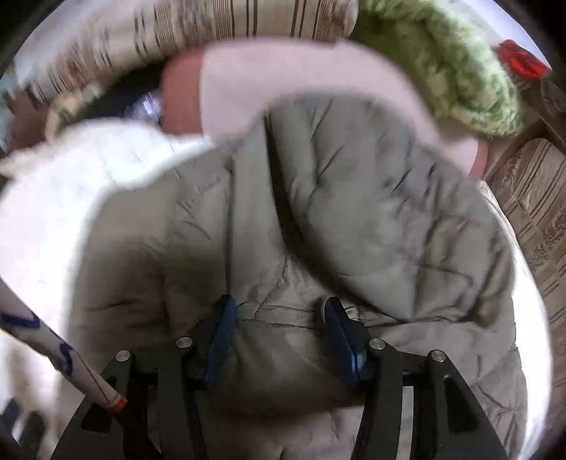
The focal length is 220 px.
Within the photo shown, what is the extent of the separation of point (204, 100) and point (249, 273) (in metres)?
0.337

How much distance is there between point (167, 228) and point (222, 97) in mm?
289

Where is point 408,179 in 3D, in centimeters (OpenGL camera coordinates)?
(9.5, 4.8, -13.7)

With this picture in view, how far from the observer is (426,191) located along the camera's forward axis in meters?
0.141

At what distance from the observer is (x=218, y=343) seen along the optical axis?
0.077 meters

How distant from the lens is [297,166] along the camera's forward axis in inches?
4.54

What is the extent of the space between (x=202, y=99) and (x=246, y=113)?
8.4cm

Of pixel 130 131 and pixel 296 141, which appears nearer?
pixel 296 141

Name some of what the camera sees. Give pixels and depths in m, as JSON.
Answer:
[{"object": "puffer", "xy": [353, 212], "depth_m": 0.109}]

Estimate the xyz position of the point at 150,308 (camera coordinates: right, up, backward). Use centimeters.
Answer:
(-8.0, -3.9, -11.3)

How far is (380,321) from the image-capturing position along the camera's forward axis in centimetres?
11.9

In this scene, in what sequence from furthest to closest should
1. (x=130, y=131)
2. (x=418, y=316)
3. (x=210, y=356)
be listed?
(x=130, y=131) → (x=418, y=316) → (x=210, y=356)

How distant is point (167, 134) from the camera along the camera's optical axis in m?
0.348

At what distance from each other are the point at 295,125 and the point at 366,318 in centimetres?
12.7

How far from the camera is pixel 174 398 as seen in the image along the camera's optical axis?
0.045m

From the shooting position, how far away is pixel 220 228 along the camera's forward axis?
0.129 meters

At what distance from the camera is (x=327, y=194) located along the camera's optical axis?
110 mm

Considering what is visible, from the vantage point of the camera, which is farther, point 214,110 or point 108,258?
point 214,110
